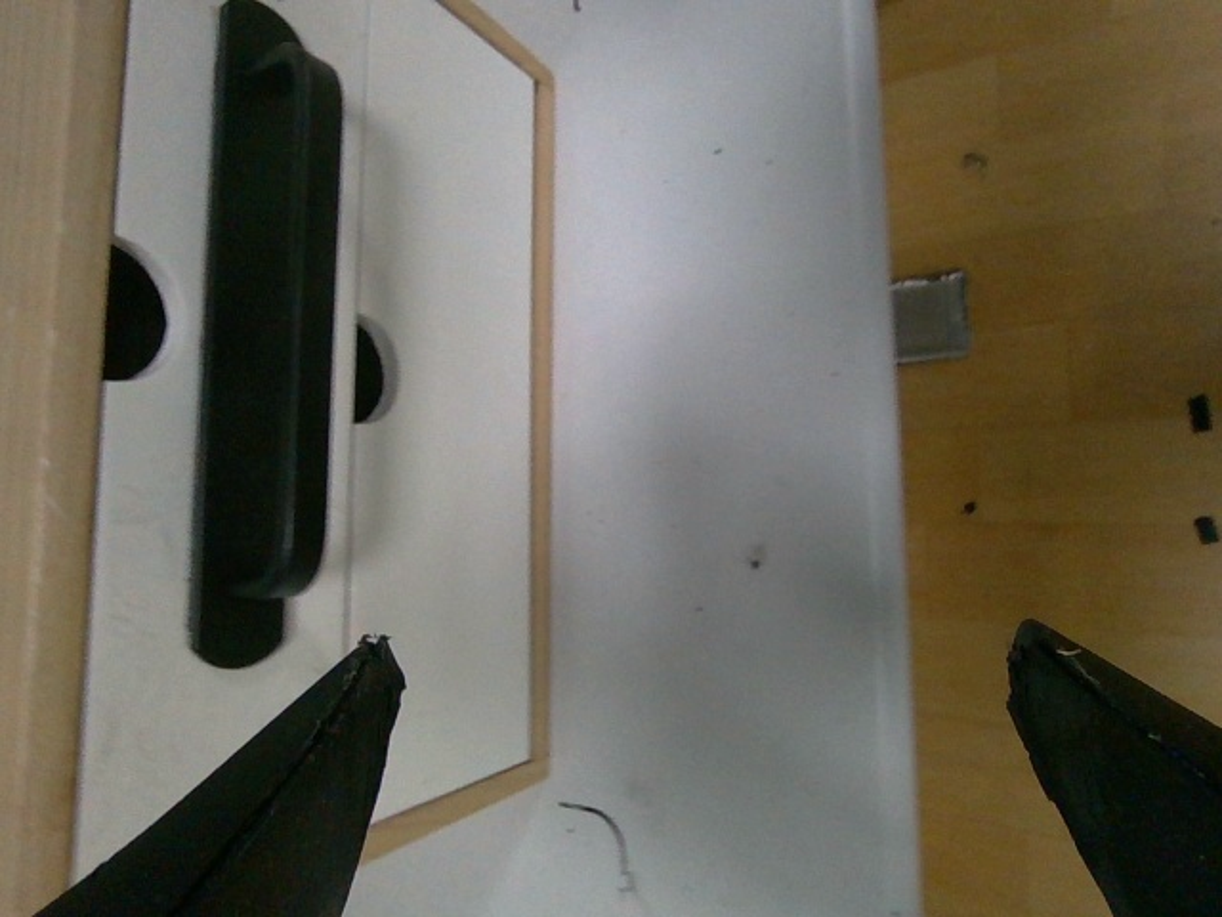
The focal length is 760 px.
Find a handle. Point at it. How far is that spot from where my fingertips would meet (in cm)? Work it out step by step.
Where the fingertips would meet: pixel (677, 630), depth ~ 10.2 cm
Handle: pixel (270, 344), depth ~ 21.8 cm
Ahead = object depth - fingertip depth = 21.8 - 10.2 = 11.6 cm
Right of the fingertips ~ -10.7 cm
Down from the fingertips ~ -5.7 cm
Distance = sqrt(ahead**2 + right**2 + down**2) = sqrt(11.6**2 + (-10.7)**2 + (-5.7)**2) = 16.8 cm
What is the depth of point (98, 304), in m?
0.20
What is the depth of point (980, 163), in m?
1.00
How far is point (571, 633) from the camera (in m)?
0.36
